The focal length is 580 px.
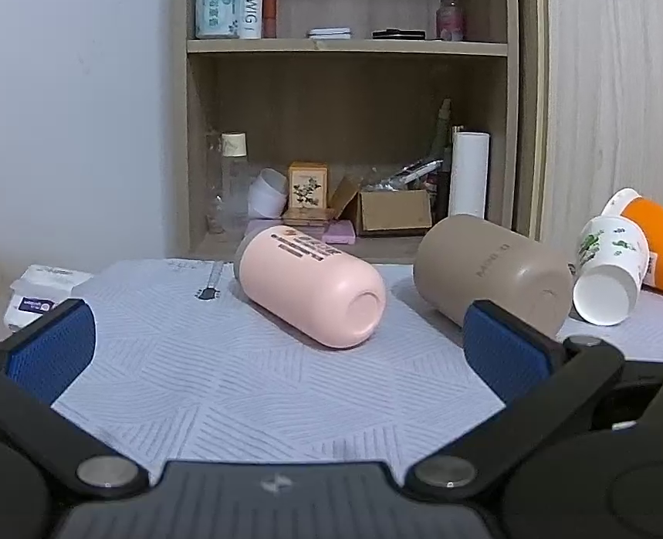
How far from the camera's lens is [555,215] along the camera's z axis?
777 millimetres

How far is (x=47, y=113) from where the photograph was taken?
1.11 meters

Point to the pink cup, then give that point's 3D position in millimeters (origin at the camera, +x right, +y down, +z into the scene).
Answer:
(312,293), at (-12, 15, 368)

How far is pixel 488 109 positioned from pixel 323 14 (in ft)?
1.19

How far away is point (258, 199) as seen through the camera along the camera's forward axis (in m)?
0.99

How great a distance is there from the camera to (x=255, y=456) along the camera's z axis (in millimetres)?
264

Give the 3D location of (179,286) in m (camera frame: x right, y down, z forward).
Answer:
(-0.128, 0.016, 0.480)

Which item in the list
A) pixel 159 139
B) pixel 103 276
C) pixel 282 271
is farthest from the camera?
pixel 159 139

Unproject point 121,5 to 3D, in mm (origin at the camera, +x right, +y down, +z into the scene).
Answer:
(-431, -537, 1044)

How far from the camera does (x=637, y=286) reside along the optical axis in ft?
1.30

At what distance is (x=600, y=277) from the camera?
1.332 feet

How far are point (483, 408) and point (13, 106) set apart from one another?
3.895ft

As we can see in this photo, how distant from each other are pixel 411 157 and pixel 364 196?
20.1 cm

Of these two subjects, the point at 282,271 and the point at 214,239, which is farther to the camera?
the point at 214,239

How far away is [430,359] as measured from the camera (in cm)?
37.1

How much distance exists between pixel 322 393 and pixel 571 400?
0.26 meters

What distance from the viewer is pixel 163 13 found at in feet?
3.46

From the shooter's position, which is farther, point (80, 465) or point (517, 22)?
point (517, 22)
